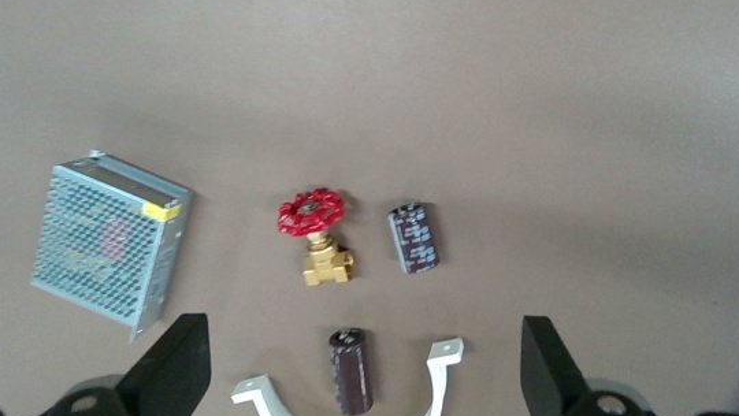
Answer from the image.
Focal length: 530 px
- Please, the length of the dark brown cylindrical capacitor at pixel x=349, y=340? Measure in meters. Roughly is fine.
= 0.07
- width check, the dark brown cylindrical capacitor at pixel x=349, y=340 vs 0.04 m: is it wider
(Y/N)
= N.
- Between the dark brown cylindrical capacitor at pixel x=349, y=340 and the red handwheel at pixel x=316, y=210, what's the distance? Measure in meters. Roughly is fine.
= 0.12
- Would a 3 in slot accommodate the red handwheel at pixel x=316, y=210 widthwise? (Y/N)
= Y.
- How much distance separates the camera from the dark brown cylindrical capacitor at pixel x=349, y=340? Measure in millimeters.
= 425
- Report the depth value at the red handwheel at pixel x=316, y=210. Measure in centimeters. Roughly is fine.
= 39
